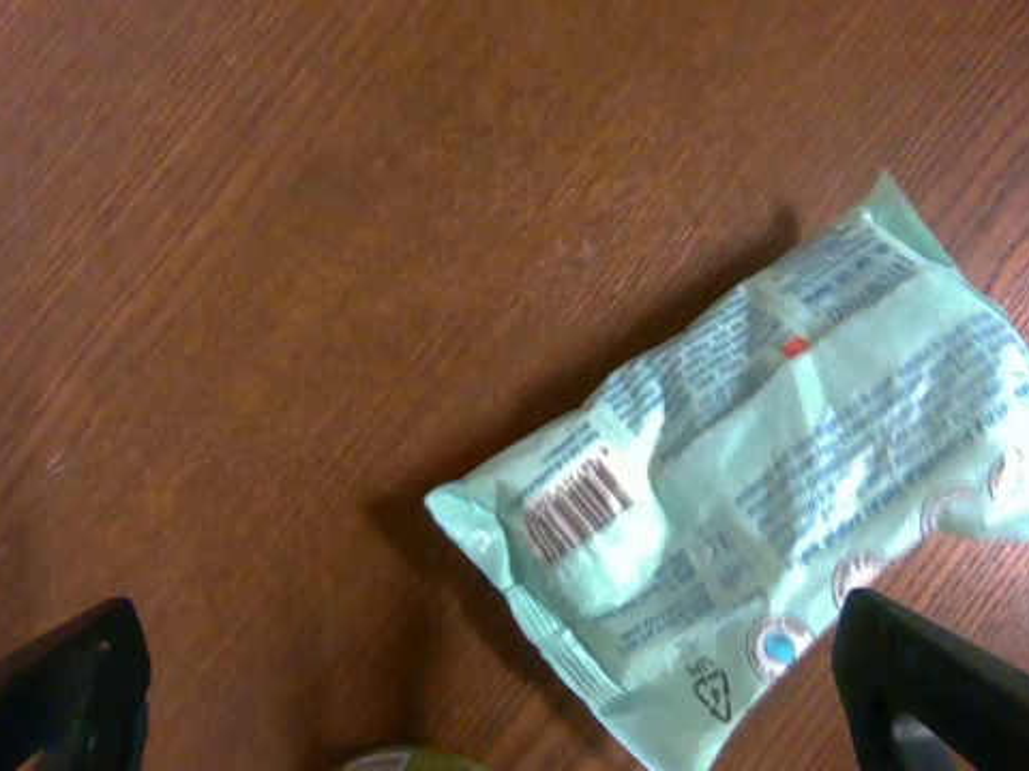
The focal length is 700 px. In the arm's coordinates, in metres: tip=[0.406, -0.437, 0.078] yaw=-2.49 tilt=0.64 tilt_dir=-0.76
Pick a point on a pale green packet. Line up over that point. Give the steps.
Pale green packet: at (847, 418)
Spot straight below the gripper: (523, 587)
Gap right in the picture ≈ 0.063 m
Gap up in the picture ≈ 0.035 m
Picture right, in the arm's axes = (cos(yaw), sin(yaw)) = (cos(-2.49), sin(-2.49)) = (-0.795, -0.606)
Picture up, in the arm's axes = (-sin(yaw), cos(yaw)) = (0.606, -0.795)
Move = gap right · picture right + gap up · picture up = 0.063 · (-0.795, -0.606) + 0.035 · (0.606, -0.795) = (-0.029, -0.066) m
Goal = tip + move = (0.406, -0.437) + (-0.029, -0.066) = (0.377, -0.503) m
Distance to move = √((-0.029)² + (-0.066)²) = 0.072 m
Already lined up (within 0.02 m)? 0.072 ≥ 0.02, so no
